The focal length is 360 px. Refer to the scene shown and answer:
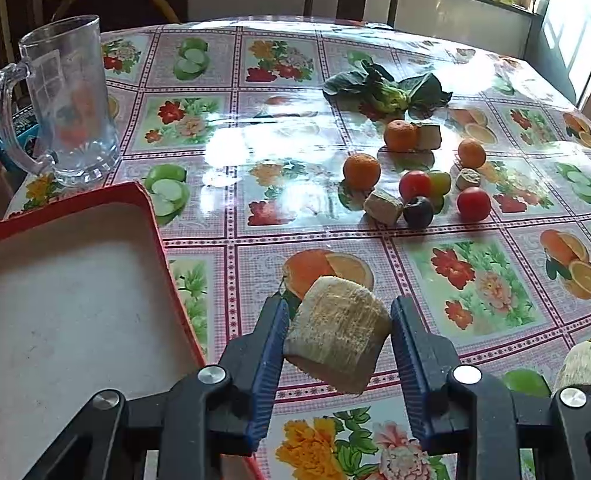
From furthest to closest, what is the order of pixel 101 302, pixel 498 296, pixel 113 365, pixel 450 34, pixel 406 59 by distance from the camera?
pixel 450 34 > pixel 406 59 > pixel 498 296 > pixel 101 302 > pixel 113 365

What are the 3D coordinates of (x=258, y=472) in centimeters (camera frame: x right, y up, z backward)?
(-2.0, -10.8, -14.3)

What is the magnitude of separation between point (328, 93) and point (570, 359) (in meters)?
0.408

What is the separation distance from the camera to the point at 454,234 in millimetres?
297

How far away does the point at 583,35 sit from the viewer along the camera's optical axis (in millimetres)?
1025

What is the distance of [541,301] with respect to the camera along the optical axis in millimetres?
248

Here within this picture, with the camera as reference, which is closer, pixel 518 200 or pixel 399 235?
pixel 399 235

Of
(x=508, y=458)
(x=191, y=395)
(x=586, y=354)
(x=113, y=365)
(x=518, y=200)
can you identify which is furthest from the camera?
(x=518, y=200)

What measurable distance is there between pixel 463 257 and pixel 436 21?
64.70 inches

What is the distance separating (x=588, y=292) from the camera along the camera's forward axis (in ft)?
0.825

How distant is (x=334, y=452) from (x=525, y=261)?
235mm

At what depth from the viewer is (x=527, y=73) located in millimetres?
570

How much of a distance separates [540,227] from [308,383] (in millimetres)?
283

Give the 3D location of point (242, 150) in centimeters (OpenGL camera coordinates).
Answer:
(-5.6, 9.1, -36.2)

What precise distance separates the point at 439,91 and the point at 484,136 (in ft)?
0.299

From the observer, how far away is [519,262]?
27.7 cm

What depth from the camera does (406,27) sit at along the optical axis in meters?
1.436

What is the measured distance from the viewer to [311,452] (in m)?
0.176

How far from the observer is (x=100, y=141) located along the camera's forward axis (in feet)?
1.003

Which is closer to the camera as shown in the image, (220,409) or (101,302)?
(220,409)

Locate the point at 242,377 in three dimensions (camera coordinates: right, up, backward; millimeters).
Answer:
(-14, -34, -84)

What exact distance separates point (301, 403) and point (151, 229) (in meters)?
0.166

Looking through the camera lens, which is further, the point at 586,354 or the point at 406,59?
the point at 406,59
